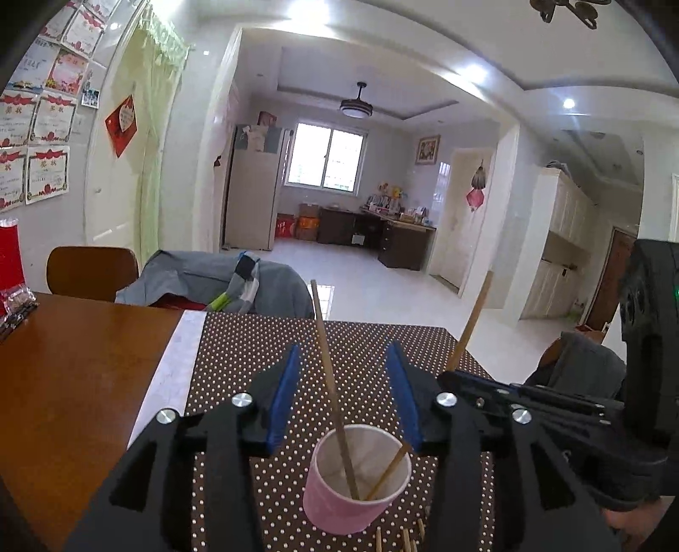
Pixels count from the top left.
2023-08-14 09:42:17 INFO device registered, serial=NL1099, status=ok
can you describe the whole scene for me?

it's a bright home interior with a table up front, partly covered by a dark polka dot cloth, and a pink cup on it. behind it, a wide archway opens onto a room with a fridge, a window and a cluttered desk. certificates cover part of the wall on the left.

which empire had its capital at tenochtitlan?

the aztec empire

I'm trying to figure out if pixel (296, 167) or the dotted brown tablecloth at pixel (238, 361) is closer to the camera. Which?

The dotted brown tablecloth at pixel (238, 361)

Next, the distance between the dotted brown tablecloth at pixel (238, 361) and pixel (519, 134).

11 feet

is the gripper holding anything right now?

doesn't look like it, the jaws are open

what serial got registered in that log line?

NL1099

What's the z-distance of pixel (187, 189) from the camera?

6 feet

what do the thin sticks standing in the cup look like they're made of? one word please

wood

What is the depth value of pixel (519, 134)?

7 feet

